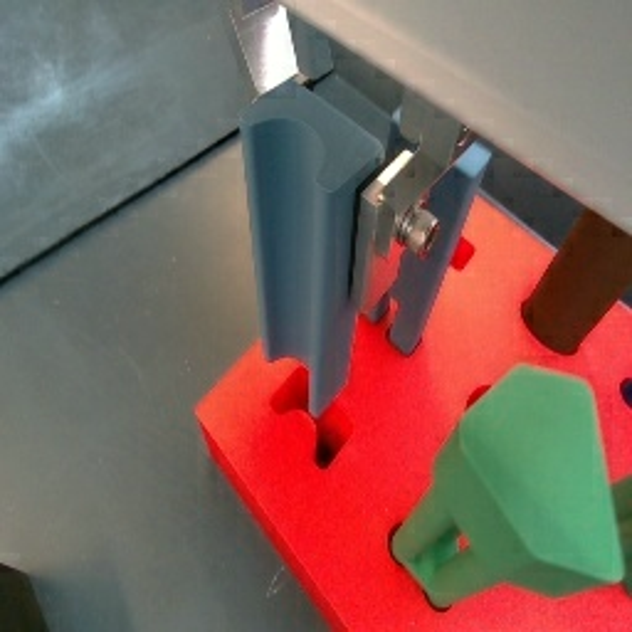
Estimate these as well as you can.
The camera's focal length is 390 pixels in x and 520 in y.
Question: The point at (430, 262) vs the point at (332, 322): is the first one farther from the camera? True or false?
Answer: True.

Question: The point at (144, 571) vs the point at (161, 383): is the first one farther from the camera? True or false?
Answer: False.

Question: The point at (206, 433) vs the point at (48, 336): is the first one farther from the camera? True or false?
Answer: False.

Question: Depth reading at the point at (262, 467)?
Answer: Roughly 19.5 centimeters.

